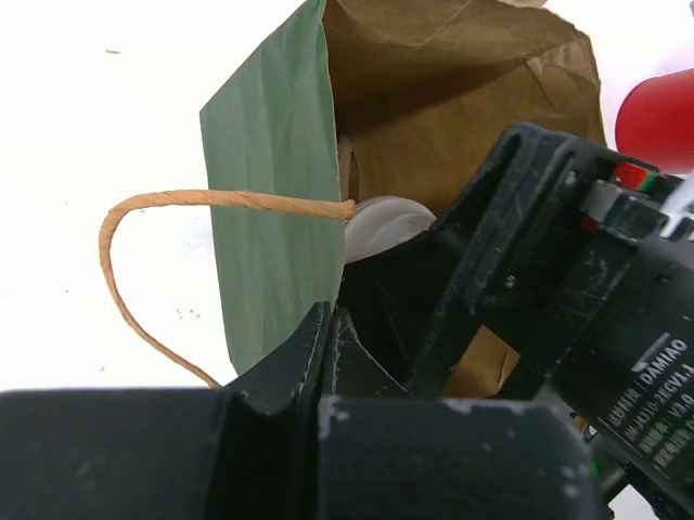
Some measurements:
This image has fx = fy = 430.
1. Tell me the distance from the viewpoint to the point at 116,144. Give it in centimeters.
~36.3 cm.
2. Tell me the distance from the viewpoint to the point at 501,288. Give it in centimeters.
~10.6 cm.
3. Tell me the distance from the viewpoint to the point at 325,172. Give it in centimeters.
~14.2 cm.
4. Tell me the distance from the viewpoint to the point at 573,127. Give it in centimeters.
~20.2 cm.
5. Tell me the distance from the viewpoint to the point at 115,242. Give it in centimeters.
~37.8 cm.
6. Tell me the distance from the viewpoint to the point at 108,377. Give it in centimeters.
~40.1 cm.
